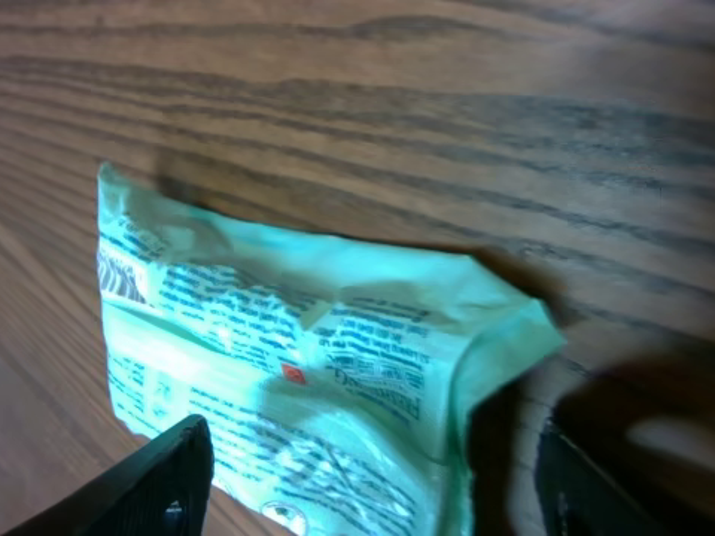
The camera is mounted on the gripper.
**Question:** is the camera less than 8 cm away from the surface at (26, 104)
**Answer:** no

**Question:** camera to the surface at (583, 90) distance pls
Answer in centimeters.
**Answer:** 8.1 cm

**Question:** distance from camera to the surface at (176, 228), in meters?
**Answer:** 0.132 m

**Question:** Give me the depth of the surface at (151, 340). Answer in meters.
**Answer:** 0.132 m

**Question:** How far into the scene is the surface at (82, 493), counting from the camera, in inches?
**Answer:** 2.6 in

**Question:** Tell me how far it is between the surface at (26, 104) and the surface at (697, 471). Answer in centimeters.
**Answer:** 24.5 cm

